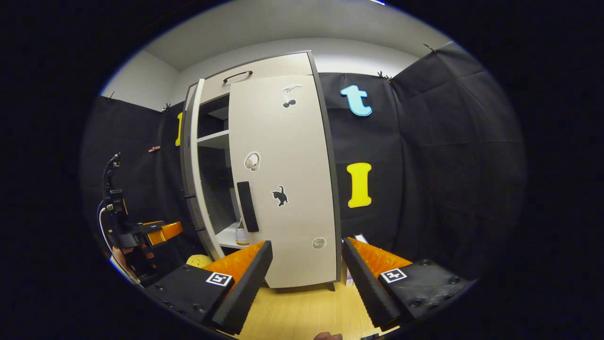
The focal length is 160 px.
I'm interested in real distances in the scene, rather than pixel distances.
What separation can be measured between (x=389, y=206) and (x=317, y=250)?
0.86m

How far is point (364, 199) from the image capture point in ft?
3.29

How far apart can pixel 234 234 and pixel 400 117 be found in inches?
54.70

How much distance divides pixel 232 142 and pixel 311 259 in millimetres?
478

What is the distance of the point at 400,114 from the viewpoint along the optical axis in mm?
929

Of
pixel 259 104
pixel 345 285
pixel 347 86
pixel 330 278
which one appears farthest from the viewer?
pixel 347 86

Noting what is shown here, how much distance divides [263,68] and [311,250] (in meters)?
0.72

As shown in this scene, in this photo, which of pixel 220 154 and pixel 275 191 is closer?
pixel 275 191

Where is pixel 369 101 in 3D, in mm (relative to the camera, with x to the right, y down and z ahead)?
(511, -625, 951)

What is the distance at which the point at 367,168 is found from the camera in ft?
3.23

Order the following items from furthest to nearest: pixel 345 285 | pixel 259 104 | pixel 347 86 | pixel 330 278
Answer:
pixel 347 86, pixel 345 285, pixel 330 278, pixel 259 104

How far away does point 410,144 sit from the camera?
890 millimetres

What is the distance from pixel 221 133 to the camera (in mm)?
452

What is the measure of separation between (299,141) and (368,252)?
0.36 m

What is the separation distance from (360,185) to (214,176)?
897 millimetres

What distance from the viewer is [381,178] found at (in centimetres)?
99.4

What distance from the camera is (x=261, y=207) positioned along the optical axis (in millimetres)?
402

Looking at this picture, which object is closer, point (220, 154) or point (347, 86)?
point (220, 154)

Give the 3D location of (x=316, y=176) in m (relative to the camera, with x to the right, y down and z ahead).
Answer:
(0.038, 0.010, 0.412)

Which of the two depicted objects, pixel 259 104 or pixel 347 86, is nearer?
pixel 259 104

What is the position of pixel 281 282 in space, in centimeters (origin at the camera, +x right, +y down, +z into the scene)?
(-8.1, 46.0, 42.2)

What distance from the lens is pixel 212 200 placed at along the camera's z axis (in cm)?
58.1

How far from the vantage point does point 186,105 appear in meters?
0.41
